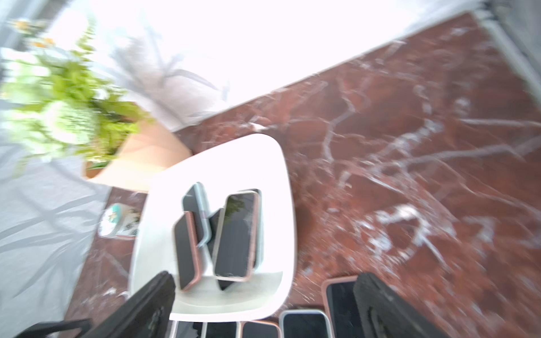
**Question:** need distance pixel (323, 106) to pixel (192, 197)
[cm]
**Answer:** 36.1 centimetres

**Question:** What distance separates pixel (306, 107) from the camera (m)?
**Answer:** 0.437 metres

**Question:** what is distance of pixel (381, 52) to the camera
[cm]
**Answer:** 40.3 centimetres

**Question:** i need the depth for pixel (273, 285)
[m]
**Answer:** 0.322 metres

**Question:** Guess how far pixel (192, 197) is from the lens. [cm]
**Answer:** 46.3 centimetres

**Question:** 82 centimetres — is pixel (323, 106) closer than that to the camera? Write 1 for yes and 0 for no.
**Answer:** 1

